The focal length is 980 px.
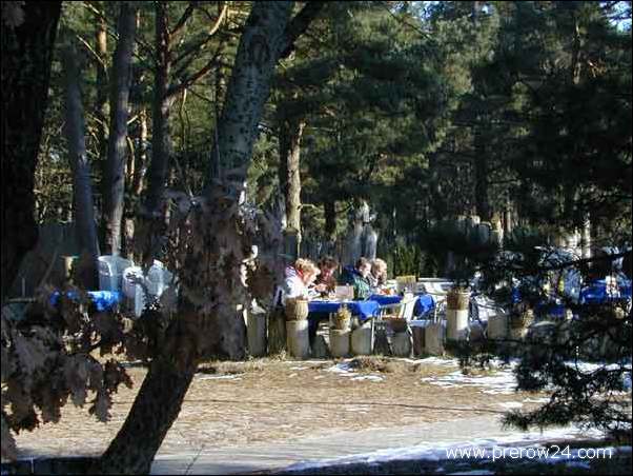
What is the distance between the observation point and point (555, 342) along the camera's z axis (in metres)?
6.75

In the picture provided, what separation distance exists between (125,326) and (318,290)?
350 inches

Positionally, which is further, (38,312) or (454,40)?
(454,40)

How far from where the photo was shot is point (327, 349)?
47.5 ft

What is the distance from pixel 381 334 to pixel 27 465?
8718 mm

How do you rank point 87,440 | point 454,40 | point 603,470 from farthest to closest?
point 454,40, point 87,440, point 603,470

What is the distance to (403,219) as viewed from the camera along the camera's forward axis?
6.97 meters

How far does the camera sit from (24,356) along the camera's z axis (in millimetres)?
5660

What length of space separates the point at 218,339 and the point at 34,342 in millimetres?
1102

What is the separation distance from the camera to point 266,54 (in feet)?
20.3

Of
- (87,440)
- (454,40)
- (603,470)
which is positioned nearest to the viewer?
(603,470)

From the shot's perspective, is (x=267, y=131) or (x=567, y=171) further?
(x=267, y=131)

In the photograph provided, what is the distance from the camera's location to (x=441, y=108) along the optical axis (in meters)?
22.3

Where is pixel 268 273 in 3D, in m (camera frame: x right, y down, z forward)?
(-0.30, 0.22, 6.05)

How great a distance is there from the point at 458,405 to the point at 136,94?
63.3 ft

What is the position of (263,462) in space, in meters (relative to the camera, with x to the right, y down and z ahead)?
(-0.42, 1.78, 7.77)

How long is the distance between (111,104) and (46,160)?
15.8m

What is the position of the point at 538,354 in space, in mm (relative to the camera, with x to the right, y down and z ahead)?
(1511, 789, 6656)

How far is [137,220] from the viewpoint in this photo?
249 inches

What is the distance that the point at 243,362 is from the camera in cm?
1389

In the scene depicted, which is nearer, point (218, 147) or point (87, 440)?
point (218, 147)

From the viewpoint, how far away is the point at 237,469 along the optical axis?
737cm

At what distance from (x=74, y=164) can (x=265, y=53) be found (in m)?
14.3
